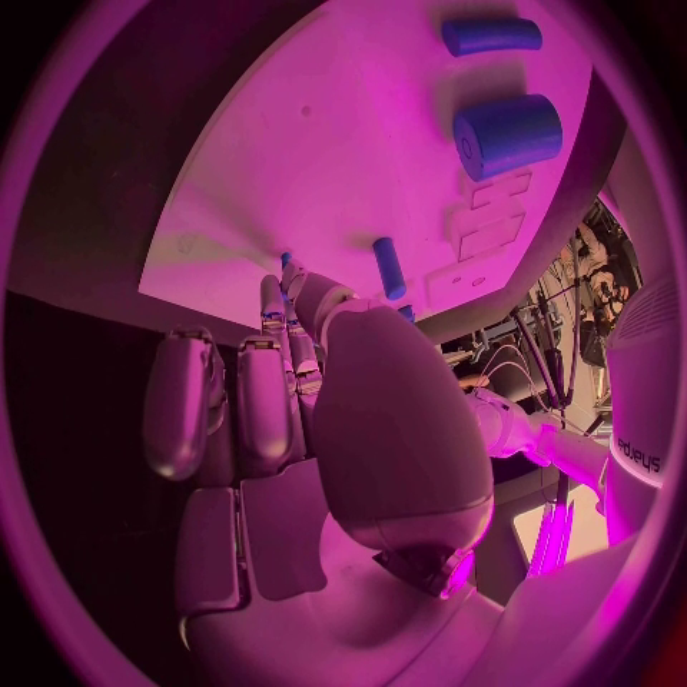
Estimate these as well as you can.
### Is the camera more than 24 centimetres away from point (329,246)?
nope

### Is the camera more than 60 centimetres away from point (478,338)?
yep

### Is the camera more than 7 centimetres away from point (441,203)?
yep

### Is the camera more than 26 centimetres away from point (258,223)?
nope

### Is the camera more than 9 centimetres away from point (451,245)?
yep

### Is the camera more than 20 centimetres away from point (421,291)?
yep

